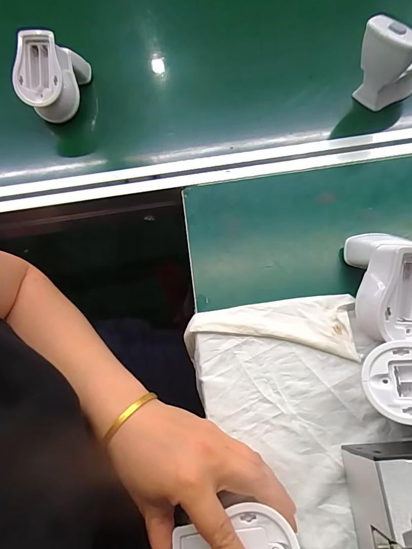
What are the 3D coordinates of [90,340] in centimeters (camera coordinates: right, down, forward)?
(-11.4, 6.5, 33.0)

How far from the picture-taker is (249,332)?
0.337 meters

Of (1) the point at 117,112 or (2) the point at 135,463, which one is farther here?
(1) the point at 117,112

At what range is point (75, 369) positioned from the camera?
0.962 feet

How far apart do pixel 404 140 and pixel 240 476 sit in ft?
1.397

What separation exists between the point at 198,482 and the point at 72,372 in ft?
0.460

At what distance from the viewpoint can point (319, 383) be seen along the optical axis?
0.316 metres

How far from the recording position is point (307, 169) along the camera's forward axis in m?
0.409

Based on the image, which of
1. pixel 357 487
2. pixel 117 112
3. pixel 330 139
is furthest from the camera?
pixel 117 112

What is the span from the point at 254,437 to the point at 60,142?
0.480 meters

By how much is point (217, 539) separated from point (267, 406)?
117mm

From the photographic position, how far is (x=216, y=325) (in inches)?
13.35

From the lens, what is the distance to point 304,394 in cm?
31.3

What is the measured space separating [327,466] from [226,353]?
0.433ft

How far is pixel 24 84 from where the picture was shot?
425 millimetres

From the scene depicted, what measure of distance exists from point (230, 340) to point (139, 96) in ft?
2.381

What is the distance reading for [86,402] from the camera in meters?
0.275

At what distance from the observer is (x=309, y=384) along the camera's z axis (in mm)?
317

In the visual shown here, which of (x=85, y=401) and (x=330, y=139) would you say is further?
(x=330, y=139)

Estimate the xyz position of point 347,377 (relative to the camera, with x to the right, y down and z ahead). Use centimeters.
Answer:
(13.6, 9.8, 31.4)

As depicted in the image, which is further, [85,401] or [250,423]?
[250,423]

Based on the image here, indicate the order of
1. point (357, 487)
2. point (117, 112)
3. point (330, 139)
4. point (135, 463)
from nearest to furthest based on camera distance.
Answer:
1. point (135, 463)
2. point (357, 487)
3. point (330, 139)
4. point (117, 112)

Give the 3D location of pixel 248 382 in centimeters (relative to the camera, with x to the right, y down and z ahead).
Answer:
(4.1, 10.6, 32.3)
